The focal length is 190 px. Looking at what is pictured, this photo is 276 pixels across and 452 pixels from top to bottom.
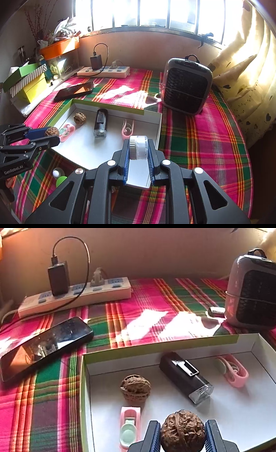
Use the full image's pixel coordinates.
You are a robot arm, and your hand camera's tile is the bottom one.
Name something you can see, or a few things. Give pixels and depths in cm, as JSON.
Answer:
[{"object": "pink clip", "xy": [233, 371], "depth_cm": 20.8}, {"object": "power strip", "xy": [104, 293], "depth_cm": 39.2}, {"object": "phone", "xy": [46, 348], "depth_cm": 26.9}, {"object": "plaid cloth", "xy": [24, 430], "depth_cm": 17.7}, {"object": "black lighter", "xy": [186, 377], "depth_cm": 19.9}, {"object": "small heater", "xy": [259, 293], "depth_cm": 26.5}]

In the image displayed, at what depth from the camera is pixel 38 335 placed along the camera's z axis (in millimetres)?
301

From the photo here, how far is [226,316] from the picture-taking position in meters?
0.32

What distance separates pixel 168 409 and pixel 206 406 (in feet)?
0.14

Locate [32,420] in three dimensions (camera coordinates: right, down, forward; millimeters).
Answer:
(-127, 83, 187)

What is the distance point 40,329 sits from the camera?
0.34 metres

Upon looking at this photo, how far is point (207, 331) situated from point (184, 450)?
24.5 cm

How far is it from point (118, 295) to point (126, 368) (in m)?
0.21

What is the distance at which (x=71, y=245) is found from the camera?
0.47 m

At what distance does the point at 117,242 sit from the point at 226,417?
19.22 inches

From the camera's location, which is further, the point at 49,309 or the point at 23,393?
the point at 49,309

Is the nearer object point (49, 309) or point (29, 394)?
point (29, 394)

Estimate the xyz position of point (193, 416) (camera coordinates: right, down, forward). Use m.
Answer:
(0.032, 0.044, 0.103)

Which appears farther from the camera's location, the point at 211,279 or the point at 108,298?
the point at 211,279

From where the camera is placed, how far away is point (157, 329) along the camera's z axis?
30.8cm

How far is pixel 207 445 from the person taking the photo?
0.09 metres

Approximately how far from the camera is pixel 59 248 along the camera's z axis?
463 millimetres

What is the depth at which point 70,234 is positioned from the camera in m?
0.45
